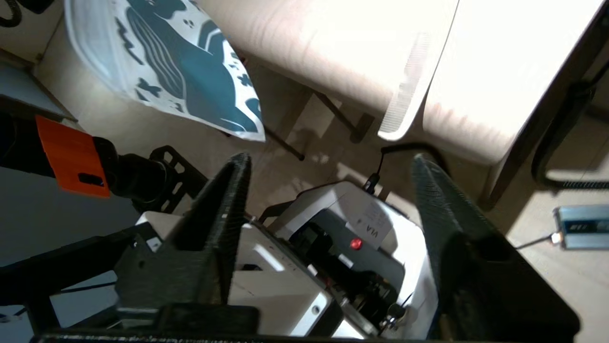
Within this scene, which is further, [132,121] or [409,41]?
[132,121]

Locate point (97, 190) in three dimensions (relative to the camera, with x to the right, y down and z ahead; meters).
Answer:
(-0.367, 0.038, 0.539)

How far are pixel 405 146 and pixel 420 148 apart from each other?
0.165 feet

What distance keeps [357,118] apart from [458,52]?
2.879ft

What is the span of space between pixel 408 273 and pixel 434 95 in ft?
1.837

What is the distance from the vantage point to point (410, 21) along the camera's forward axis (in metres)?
0.287

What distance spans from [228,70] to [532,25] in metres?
0.239

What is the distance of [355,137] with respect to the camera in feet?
3.680

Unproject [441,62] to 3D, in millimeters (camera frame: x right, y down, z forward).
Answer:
(118, -92, 265)

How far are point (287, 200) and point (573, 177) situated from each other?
88.8cm

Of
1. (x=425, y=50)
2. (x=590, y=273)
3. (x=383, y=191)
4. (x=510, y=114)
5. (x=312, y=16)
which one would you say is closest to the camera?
(x=510, y=114)

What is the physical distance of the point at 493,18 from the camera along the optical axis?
254 mm

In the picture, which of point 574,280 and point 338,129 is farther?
point 338,129

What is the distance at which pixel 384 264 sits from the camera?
743 millimetres

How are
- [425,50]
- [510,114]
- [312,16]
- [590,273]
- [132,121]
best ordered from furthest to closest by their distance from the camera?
[132,121] → [590,273] → [312,16] → [425,50] → [510,114]

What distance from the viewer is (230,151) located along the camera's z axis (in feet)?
4.650

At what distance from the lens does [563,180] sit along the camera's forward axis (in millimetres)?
816

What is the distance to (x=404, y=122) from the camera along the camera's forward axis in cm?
26.4

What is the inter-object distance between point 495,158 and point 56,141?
60.5 cm

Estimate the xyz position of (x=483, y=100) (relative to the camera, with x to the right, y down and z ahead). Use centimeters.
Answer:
(14.2, -5.5, 24.5)

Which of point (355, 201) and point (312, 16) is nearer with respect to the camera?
point (312, 16)

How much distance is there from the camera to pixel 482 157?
25.8 centimetres

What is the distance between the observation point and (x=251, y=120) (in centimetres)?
22.5
